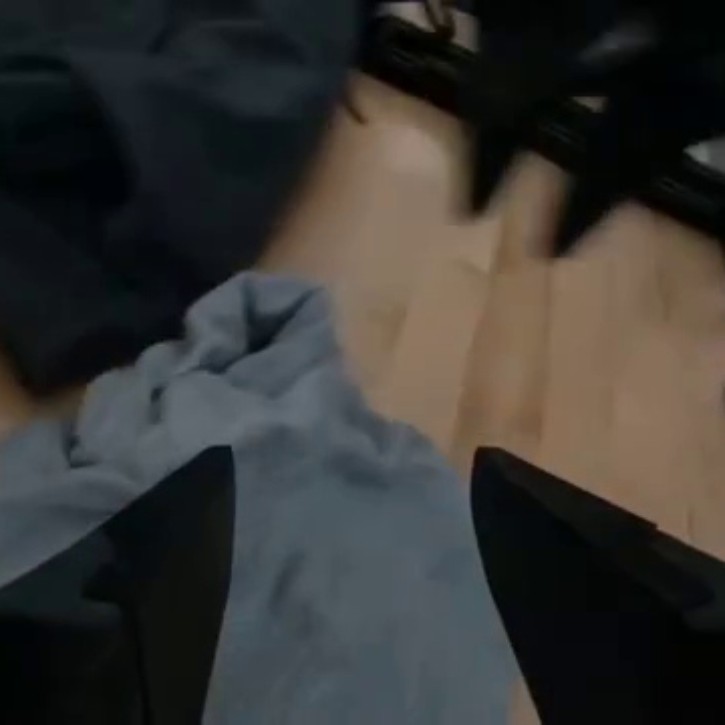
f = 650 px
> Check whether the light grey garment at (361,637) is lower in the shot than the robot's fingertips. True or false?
true
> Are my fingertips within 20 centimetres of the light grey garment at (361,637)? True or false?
true
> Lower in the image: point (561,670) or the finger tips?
point (561,670)
